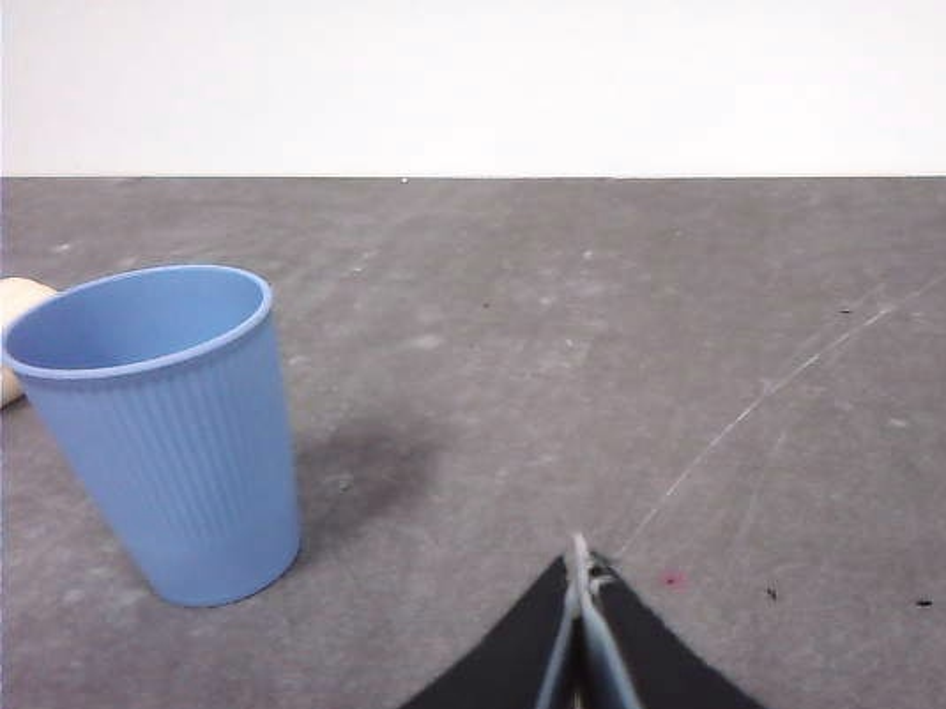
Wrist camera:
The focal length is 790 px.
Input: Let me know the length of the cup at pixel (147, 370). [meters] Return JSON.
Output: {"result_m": 0.119}
